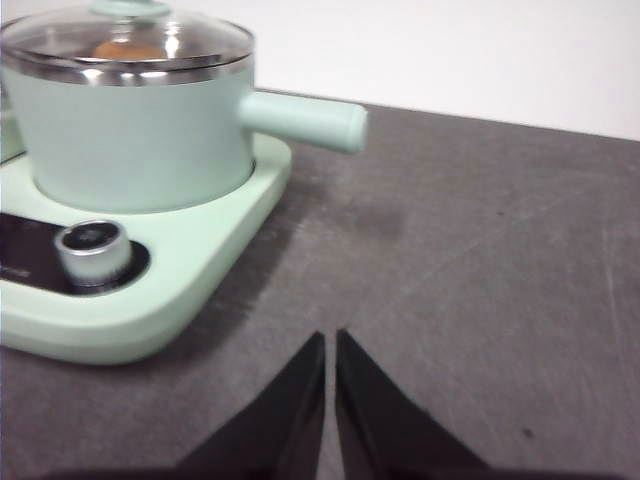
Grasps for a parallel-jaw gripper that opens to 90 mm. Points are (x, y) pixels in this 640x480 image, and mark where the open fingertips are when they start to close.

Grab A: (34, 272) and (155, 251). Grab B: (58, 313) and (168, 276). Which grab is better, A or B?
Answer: A

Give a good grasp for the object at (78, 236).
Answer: [[36, 271], [152, 247]]

